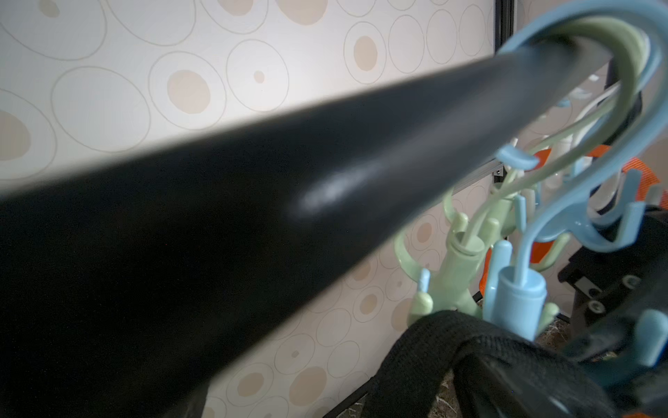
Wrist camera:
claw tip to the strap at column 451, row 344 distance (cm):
4.6
